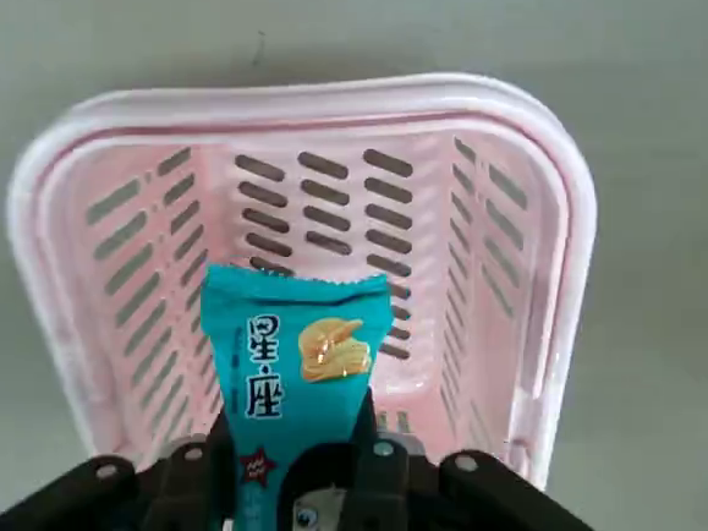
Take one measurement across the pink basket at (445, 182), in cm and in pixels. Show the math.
Physical size ~ 19.9 cm
Opposite edges: (15, 254), (583, 285)
Size in pixels = sqrt((583 - 15)**2 + (285 - 254)**2) = 569 px
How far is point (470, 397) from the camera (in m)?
0.270
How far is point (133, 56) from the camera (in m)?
0.282
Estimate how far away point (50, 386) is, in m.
0.395
